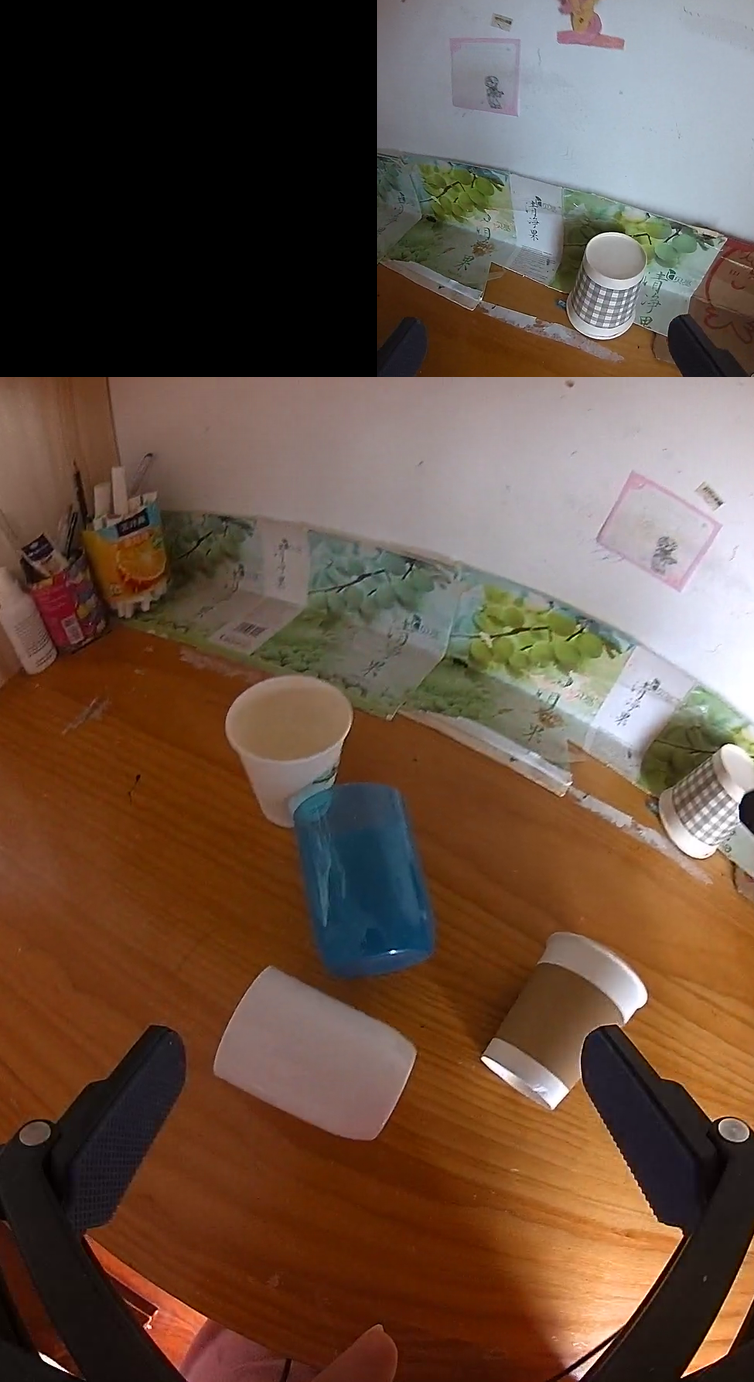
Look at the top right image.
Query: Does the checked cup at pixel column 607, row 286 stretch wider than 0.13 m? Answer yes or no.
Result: No.
